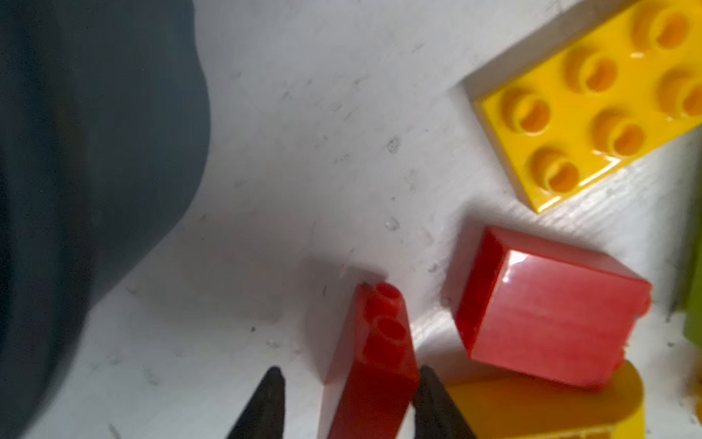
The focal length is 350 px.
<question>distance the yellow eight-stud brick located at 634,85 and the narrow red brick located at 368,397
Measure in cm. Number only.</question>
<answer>9.2</answer>
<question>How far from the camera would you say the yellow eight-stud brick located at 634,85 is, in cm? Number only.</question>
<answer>8.0</answer>
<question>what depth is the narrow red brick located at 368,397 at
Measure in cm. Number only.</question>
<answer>8.6</answer>
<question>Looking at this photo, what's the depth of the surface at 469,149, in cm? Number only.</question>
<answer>9.5</answer>
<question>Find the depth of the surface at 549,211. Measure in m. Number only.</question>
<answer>0.100</answer>
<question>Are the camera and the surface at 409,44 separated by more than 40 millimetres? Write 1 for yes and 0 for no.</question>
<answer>1</answer>
